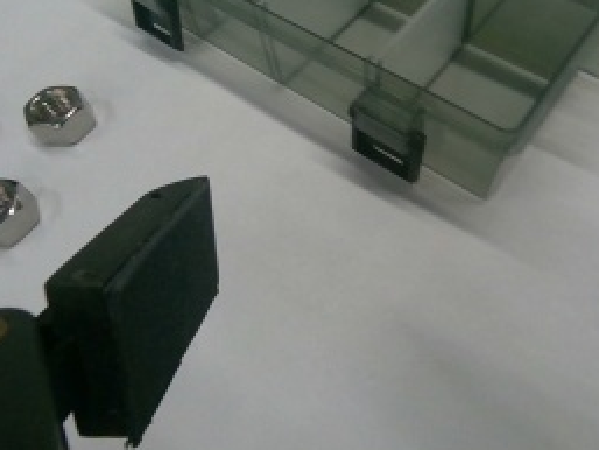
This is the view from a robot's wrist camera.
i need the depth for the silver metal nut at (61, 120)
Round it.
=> 19 centimeters.
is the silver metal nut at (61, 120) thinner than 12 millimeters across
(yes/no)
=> No.
